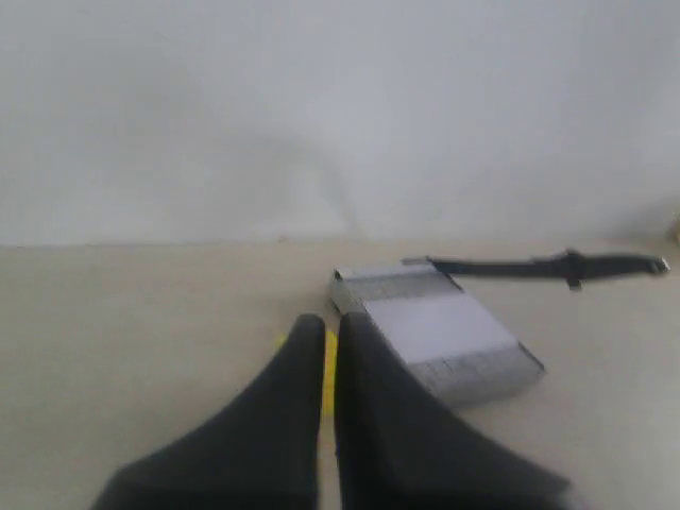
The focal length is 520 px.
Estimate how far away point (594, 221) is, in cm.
109.0
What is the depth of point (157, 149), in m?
0.637
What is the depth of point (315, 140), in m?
0.721
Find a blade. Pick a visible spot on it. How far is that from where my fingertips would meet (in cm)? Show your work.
Where the fingertips would meet: at (345, 370), depth ≈ 12.0 cm
Blade: at (531, 266), depth ≈ 63.9 cm
Forward = object depth - fingertip depth = 63.9 - 12.0 = 51.9 cm
Right of the fingertips ≈ 23.4 cm
Down from the fingertips ≈ 1.0 cm
Straight-line distance = √(forward² + right² + down²) = √(51.9² + 23.4² + 1.0²) = 56.9 cm
